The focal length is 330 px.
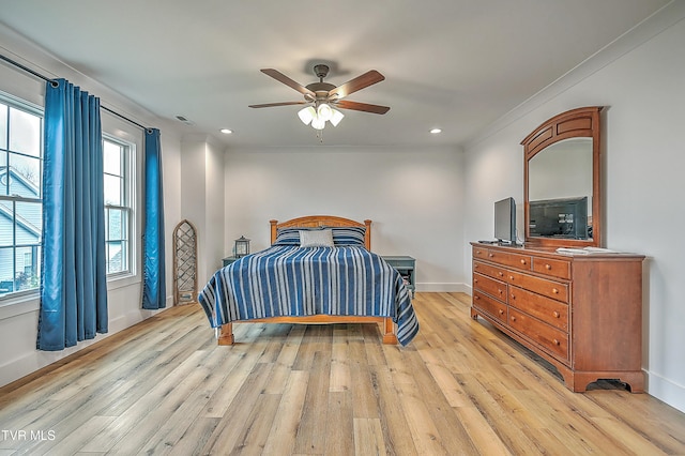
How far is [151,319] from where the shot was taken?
412 cm

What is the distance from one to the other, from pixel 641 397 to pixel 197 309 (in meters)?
4.63

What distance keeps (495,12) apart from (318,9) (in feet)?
3.67

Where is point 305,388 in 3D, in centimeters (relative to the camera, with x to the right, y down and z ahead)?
(-26, 113, 235)

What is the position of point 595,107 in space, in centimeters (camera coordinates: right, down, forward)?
(206, -98, 270)

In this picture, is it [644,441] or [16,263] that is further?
[16,263]

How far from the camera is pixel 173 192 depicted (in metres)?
4.82

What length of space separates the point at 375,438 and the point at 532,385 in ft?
4.36

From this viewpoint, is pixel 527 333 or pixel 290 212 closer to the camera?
pixel 527 333

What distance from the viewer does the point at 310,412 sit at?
203 cm

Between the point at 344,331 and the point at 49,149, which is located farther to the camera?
the point at 344,331

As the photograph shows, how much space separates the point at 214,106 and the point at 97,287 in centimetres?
224

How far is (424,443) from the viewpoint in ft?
5.69

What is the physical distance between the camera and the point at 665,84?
220 centimetres

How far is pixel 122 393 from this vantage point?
7.45 ft

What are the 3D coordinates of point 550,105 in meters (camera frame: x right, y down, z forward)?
(2.12, -1.25, 3.38)

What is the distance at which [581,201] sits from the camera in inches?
112

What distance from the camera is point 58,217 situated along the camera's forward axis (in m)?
2.66

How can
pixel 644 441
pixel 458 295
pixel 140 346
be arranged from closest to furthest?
1. pixel 644 441
2. pixel 140 346
3. pixel 458 295

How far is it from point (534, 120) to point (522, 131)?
0.24m

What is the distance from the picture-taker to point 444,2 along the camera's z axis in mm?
2010

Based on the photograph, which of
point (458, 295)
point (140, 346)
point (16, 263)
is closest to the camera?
point (16, 263)

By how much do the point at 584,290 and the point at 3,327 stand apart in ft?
13.6
